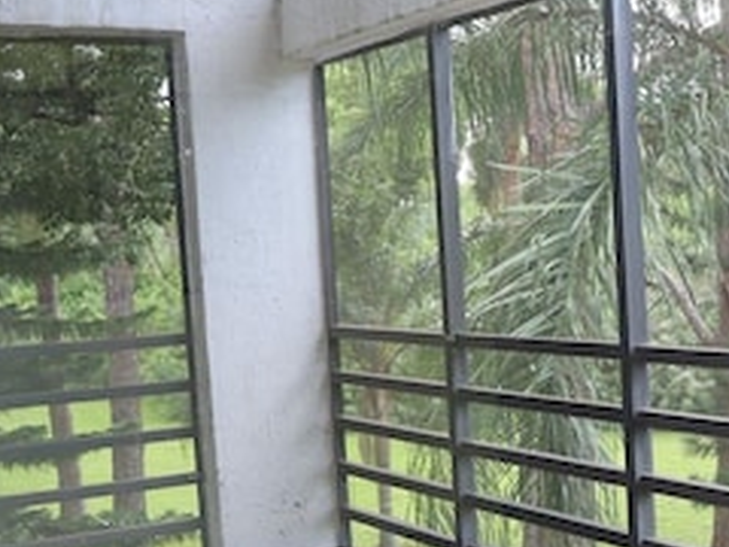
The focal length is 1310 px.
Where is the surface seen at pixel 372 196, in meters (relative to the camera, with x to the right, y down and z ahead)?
(0.04, -0.27, 4.80)

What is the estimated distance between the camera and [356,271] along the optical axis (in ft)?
16.1

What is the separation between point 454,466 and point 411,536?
407mm

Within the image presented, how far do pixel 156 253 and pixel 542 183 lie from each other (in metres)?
1.32

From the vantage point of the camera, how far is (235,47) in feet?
15.8

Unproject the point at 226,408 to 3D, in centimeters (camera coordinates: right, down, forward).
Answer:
(-49, 49, 481)

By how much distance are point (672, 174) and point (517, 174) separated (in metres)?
0.56

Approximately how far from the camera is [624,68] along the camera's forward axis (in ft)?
11.0

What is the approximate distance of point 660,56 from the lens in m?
3.72

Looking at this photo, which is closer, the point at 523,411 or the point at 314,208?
the point at 523,411

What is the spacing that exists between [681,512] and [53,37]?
2005 millimetres

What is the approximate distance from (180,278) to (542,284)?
1099 mm

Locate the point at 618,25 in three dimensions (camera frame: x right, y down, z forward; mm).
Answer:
(652, -633, 3371)

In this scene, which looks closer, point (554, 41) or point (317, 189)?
point (554, 41)

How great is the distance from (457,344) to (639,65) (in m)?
1.11

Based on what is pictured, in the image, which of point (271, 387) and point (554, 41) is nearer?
point (554, 41)

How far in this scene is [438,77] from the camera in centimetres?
430

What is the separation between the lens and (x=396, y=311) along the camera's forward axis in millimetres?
4675

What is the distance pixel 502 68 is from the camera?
4.18m

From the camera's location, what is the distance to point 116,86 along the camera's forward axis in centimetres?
347

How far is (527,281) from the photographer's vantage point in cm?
410
